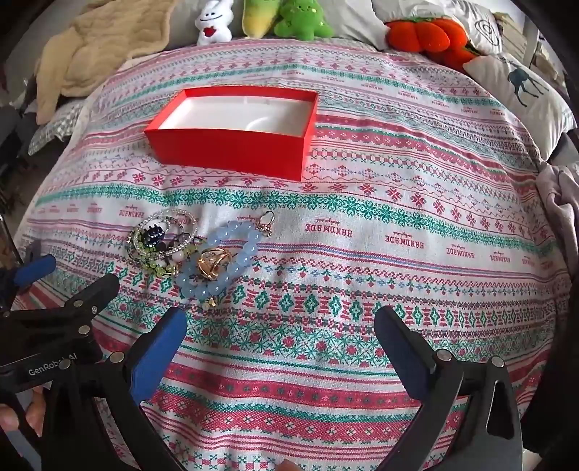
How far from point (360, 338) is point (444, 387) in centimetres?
9.8

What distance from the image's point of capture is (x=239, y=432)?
110 mm

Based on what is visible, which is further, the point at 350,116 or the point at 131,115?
the point at 131,115

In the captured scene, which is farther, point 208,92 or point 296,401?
point 208,92

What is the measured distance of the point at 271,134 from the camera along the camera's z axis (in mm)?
172

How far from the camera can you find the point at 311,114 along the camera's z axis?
18.5 cm

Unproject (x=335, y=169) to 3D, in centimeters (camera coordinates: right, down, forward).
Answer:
(5.6, -8.0, 22.5)

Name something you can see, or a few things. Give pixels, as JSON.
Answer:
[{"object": "beige blanket", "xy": [97, 50]}]

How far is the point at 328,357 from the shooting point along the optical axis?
13.3 centimetres

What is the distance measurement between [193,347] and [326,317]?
0.327 ft

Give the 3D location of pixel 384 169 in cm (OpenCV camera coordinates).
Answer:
(11.2, -8.4, 22.1)

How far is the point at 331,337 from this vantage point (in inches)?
5.47

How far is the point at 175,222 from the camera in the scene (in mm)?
201

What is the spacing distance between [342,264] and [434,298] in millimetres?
92

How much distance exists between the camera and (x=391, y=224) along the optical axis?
18.7cm

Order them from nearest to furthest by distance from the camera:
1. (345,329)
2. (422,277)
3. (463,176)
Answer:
(345,329)
(422,277)
(463,176)

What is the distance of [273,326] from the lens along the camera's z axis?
0.471ft

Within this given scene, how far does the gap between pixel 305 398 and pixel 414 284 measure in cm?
12.9
